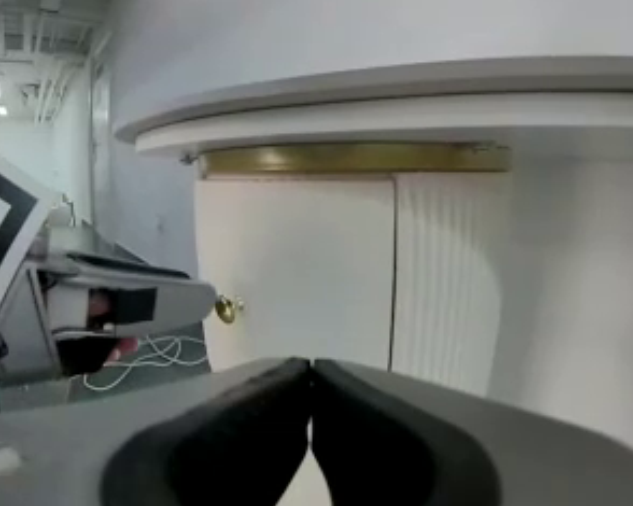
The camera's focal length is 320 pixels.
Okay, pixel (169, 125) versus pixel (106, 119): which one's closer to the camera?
pixel (169, 125)
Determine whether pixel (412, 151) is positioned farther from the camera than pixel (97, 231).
nope
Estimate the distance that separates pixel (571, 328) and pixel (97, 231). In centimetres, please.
430.1cm
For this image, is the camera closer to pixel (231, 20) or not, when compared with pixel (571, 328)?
nope
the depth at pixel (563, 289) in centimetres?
56.2cm
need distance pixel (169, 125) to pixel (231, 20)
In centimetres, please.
127.5cm
